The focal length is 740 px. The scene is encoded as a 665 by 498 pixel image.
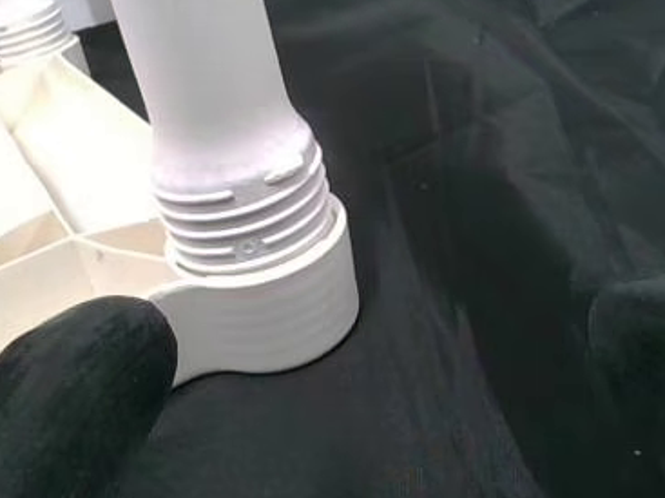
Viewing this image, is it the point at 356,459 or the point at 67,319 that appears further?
the point at 356,459

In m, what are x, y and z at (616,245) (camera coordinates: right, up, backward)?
(0.090, 0.001, -0.234)

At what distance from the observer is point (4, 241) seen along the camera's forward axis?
0.252 meters

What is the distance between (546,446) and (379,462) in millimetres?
41

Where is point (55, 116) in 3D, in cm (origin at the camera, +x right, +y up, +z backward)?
(-14.2, 6.8, -37.2)

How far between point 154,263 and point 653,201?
0.167 meters

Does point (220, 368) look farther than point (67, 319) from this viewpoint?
Yes

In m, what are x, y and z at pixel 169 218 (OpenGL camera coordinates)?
(-0.044, 0.008, -0.194)

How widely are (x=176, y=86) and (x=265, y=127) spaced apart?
0.025 metres

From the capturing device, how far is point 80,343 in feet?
0.263

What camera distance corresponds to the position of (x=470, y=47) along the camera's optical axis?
39.0cm

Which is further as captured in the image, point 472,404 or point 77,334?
point 472,404

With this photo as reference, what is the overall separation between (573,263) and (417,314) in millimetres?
51

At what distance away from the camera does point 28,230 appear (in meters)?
0.262

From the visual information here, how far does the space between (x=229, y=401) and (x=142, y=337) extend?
0.124m

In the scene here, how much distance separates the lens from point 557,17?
0.416m

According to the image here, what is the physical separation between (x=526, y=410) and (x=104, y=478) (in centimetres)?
13.7

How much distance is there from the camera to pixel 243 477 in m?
0.186

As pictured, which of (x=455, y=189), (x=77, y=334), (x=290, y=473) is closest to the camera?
(x=77, y=334)

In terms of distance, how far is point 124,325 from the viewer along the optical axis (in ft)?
0.288

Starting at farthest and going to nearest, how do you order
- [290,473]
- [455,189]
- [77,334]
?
[455,189]
[290,473]
[77,334]

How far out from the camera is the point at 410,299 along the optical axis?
23.4cm

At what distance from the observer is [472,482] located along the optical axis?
175 millimetres
